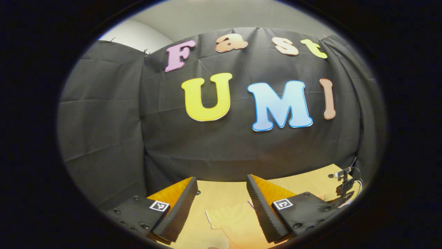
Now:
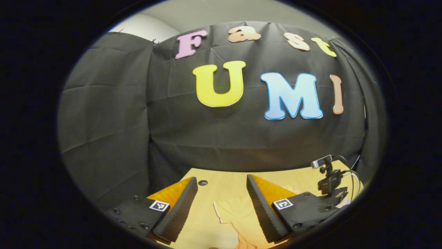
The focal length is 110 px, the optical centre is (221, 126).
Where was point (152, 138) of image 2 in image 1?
[147, 151]
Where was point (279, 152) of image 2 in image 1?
[269, 161]
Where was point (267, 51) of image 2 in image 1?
[254, 59]
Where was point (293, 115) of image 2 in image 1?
[281, 125]
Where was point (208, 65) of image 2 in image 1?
[196, 78]
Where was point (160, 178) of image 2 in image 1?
[156, 187]
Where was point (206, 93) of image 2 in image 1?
[194, 107]
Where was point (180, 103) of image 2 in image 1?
[171, 117]
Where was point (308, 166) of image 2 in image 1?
[300, 173]
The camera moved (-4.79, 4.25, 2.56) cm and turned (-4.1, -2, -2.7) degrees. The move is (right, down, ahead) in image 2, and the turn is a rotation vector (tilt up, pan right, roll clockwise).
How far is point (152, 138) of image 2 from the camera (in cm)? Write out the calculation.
In image 1: (147, 151)
Lens distortion: too large to triangulate
Estimated depth ≈ 84.4 cm
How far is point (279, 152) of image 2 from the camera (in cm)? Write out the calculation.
In image 1: (269, 161)
Lens distortion: too large to triangulate
Estimated depth ≈ 60.6 cm
